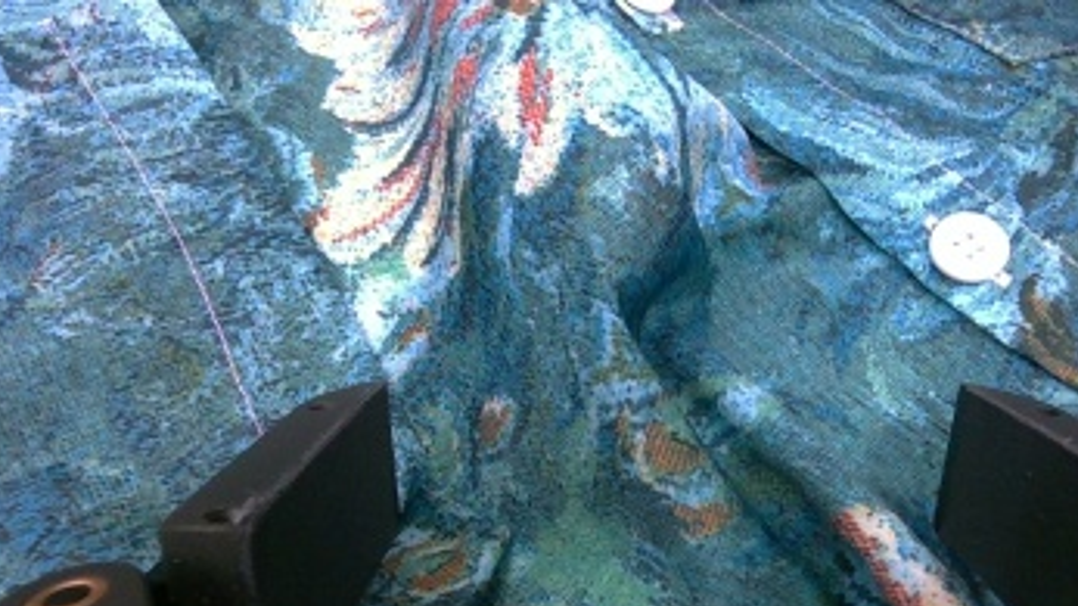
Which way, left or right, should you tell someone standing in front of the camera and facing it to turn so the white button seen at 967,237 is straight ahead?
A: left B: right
A
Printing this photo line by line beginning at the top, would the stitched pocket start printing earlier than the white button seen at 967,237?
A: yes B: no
A
